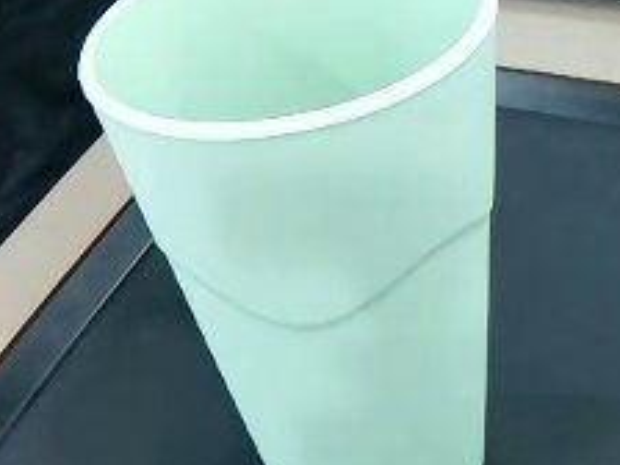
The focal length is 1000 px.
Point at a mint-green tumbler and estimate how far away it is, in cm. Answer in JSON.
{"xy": [363, 250], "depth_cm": 19.7}
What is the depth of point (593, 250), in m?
0.366
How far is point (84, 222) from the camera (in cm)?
42.1
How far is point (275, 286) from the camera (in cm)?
20.2
